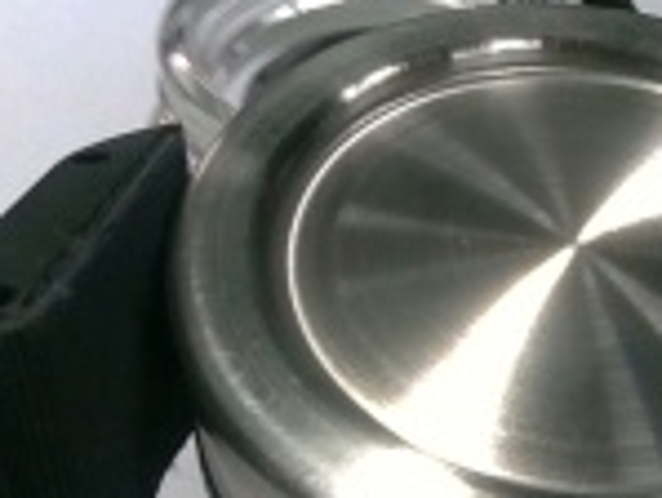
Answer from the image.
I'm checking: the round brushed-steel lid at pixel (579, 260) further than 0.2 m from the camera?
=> no
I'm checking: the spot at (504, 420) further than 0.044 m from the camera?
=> yes
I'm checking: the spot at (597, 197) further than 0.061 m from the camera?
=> yes
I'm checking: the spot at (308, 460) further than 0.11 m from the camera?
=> no
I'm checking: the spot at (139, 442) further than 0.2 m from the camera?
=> no
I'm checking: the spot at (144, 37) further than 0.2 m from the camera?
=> yes
